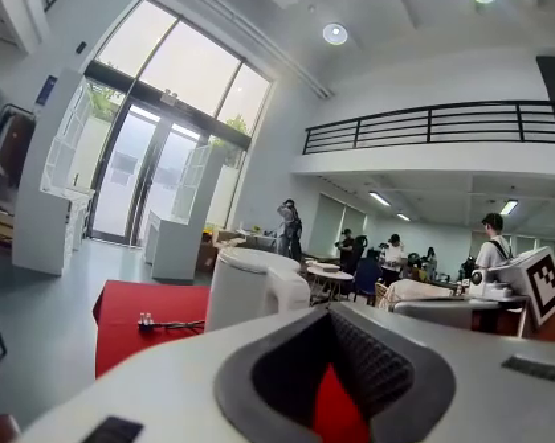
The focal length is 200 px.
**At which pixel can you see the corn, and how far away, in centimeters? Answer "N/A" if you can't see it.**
N/A

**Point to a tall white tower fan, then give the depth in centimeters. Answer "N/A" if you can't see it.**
N/A

